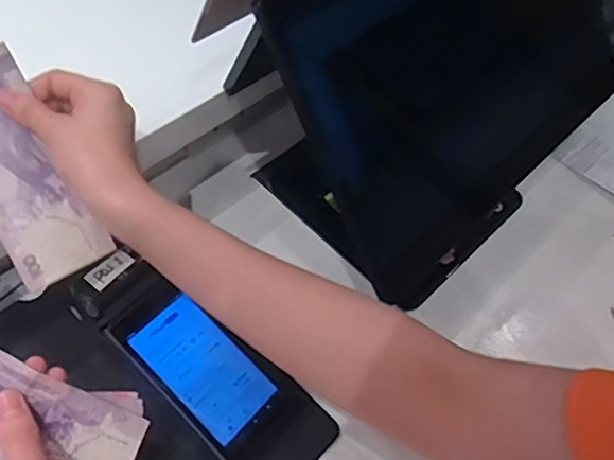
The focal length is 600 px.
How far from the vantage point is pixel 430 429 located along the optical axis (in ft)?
1.187

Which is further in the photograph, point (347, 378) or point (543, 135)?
point (543, 135)

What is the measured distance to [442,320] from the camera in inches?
23.16

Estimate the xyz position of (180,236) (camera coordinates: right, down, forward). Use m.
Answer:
(-0.077, 0.004, 0.363)

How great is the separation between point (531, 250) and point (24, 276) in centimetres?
49.7

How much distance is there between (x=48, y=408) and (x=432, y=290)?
14.95 inches

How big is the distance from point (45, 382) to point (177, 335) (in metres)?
0.165

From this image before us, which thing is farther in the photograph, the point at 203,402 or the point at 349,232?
the point at 349,232

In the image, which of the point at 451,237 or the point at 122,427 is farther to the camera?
the point at 451,237

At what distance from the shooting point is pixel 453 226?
62.5cm

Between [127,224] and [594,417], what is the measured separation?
26.8 cm

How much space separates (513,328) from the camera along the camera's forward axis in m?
0.593

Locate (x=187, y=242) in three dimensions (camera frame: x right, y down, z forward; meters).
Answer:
(-0.074, 0.007, 0.364)

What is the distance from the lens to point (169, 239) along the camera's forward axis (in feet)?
1.189

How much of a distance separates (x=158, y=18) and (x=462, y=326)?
50.5cm

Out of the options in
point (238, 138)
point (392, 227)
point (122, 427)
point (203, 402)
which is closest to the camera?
point (122, 427)

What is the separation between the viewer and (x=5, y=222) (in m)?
0.368

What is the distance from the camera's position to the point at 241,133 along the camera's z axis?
68.3 cm

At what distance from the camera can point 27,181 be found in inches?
15.03

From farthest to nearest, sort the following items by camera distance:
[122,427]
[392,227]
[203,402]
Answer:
[392,227] → [203,402] → [122,427]

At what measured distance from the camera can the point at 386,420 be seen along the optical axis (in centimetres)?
37.5

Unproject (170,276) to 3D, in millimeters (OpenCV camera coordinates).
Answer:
(-89, 30, 385)
